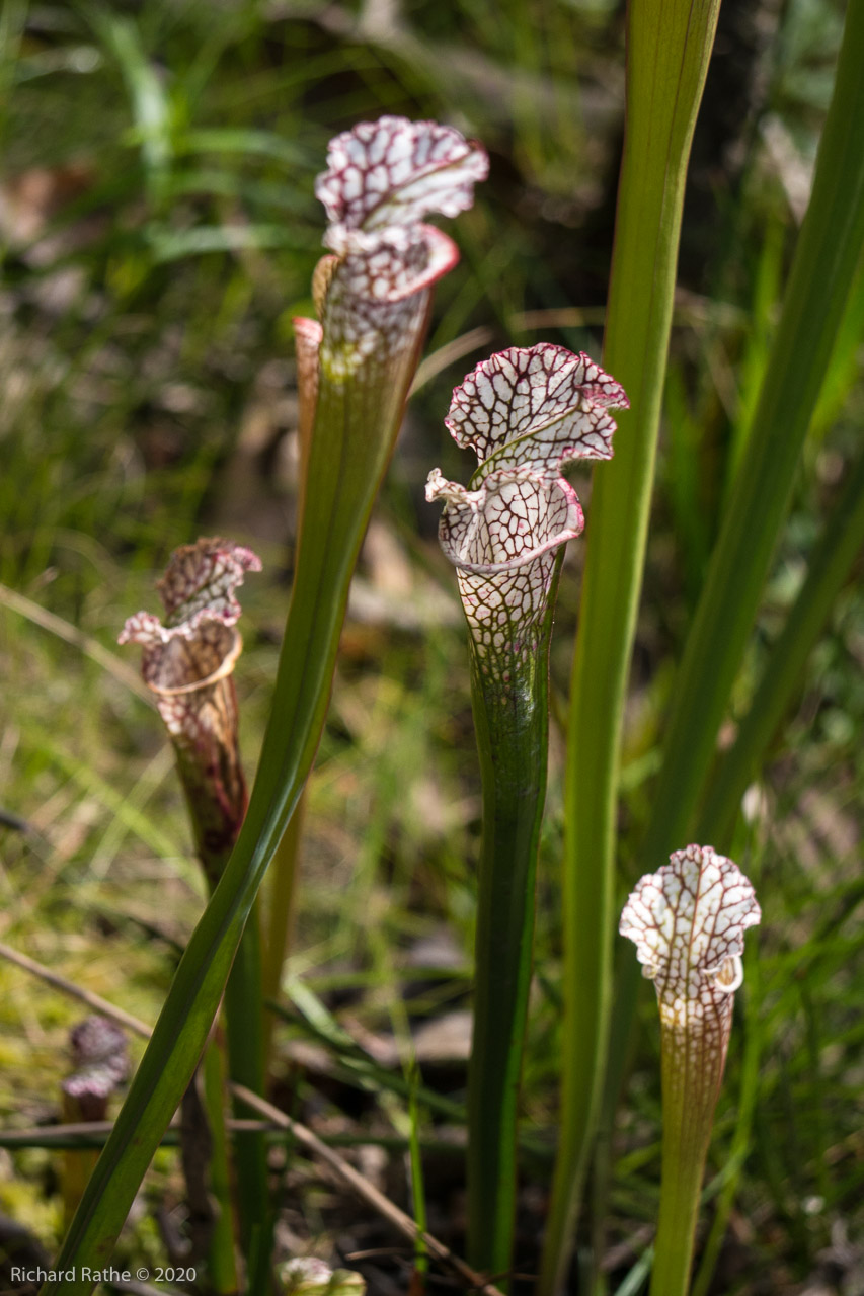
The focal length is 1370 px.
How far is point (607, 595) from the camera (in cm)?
64.4
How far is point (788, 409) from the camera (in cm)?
63.5
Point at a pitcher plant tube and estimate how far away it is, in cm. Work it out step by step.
Location: (512, 700)
Edges: (485, 1271), (531, 350)
Apparent span = sqrt((531 - 485)^2 + (1271 - 350)^2) = 922 px
Physical span: about 36.0 cm
Distance = focal length * physical span / apparent span = 1370 * 36.0 / 922 = 53.5 cm
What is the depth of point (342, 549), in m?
0.476
